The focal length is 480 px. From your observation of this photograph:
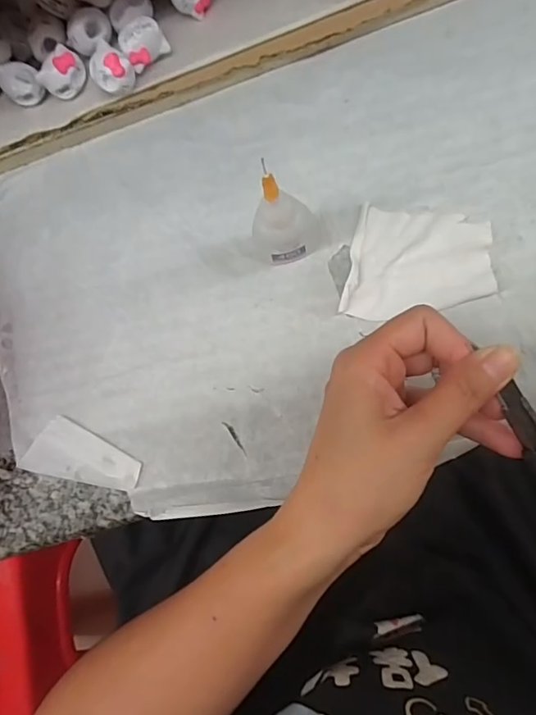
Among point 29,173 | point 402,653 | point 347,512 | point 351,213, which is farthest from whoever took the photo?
point 29,173

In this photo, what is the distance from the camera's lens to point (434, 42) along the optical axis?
0.885 feet

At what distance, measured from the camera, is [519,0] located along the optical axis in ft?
0.873

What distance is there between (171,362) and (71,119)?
0.520ft

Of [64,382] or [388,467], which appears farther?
[64,382]

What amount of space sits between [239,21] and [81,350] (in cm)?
21.5

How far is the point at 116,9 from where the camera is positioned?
27.4cm

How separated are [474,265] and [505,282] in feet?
0.060

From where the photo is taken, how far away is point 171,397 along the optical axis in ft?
0.925

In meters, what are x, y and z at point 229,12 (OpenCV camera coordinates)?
(-0.022, -0.201, 0.280)

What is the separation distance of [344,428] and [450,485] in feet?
0.733

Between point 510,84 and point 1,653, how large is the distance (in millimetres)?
744

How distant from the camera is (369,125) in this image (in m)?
0.273

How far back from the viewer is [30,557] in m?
0.598

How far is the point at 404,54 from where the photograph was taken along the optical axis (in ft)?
0.889

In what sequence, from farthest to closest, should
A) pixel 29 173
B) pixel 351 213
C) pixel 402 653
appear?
pixel 29 173
pixel 351 213
pixel 402 653

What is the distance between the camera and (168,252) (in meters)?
0.286

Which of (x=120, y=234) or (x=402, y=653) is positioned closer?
(x=402, y=653)

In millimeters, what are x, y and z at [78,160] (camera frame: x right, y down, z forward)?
(-121, -126, 305)

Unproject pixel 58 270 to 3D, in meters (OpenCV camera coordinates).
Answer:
(-0.130, -0.054, 0.297)

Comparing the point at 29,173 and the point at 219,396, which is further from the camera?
the point at 29,173

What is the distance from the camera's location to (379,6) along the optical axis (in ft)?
0.864

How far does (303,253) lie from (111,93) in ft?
0.475
